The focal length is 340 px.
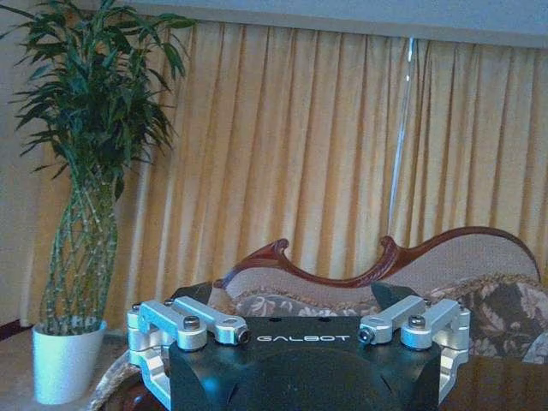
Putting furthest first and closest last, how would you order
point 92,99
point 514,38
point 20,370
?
point 514,38 → point 20,370 → point 92,99

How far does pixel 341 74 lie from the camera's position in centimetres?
234.9

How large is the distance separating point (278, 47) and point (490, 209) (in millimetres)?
1857

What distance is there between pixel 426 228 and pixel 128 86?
2.043m

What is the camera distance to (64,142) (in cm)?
165.0

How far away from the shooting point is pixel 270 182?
7.691 feet

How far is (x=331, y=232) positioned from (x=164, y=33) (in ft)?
5.988

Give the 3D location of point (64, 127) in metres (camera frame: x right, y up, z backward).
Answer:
(-1.020, 0.399, -1.611)

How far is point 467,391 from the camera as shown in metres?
0.474

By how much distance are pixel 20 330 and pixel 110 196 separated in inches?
54.40

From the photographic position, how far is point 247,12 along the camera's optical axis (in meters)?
2.231

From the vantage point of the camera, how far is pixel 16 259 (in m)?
2.277

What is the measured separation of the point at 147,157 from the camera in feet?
7.777

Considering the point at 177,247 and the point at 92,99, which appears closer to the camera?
the point at 92,99

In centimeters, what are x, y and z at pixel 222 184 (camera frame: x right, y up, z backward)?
(-37.7, 17.8, -236.6)

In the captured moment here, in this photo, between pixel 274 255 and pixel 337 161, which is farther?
pixel 337 161

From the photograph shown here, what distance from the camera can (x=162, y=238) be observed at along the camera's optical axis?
2.339 meters

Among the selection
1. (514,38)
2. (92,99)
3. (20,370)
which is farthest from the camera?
(514,38)

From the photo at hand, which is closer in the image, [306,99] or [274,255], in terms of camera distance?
[274,255]

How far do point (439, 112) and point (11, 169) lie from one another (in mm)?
2892

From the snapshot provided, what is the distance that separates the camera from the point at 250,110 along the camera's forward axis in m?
2.369

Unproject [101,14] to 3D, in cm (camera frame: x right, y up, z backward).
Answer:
(-84.5, 94.4, -161.6)

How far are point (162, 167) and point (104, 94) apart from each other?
78.9cm
